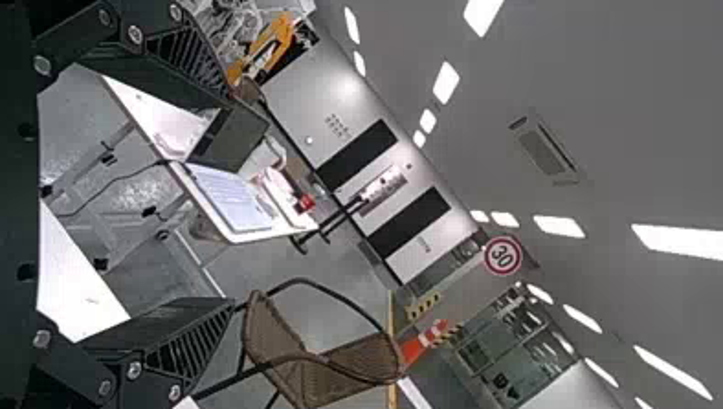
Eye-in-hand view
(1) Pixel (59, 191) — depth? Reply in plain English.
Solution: Roughly 117 centimeters from the viewpoint.
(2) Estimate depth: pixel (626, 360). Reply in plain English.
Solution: Its depth is about 647 centimeters.
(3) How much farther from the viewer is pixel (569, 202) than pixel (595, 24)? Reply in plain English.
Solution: 203 centimeters.
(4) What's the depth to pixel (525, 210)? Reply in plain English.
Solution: I'd say 594 centimeters.
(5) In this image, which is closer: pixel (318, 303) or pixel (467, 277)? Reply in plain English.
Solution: Should be pixel (318, 303).
